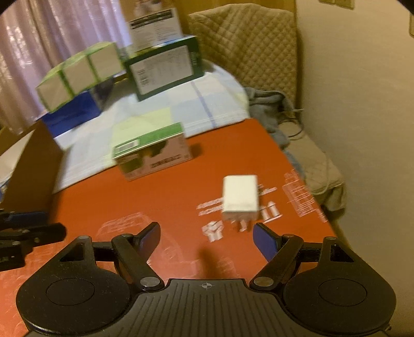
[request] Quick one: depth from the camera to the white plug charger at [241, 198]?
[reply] 22.5 centimeters
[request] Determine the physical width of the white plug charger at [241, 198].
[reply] 4.2 centimeters
